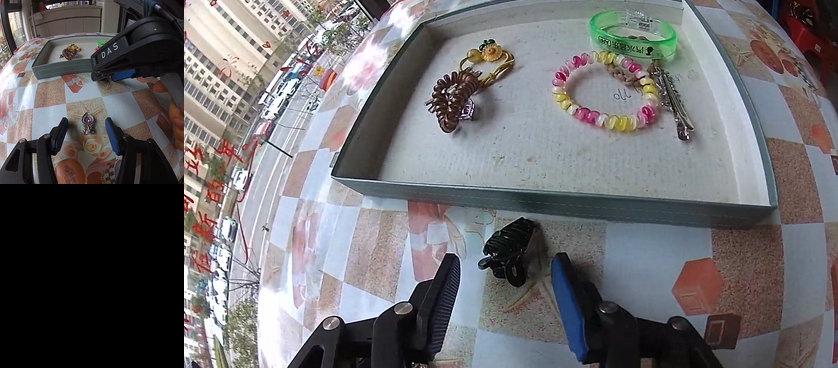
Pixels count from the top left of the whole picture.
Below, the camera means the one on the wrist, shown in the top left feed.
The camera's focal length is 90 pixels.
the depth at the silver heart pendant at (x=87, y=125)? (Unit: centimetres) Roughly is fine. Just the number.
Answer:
12
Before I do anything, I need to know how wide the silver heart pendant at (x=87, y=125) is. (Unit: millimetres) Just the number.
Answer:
17
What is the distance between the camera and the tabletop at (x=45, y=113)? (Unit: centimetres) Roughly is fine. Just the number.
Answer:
13
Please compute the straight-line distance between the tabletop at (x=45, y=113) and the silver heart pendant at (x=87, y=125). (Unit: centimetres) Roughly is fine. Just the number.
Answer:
7
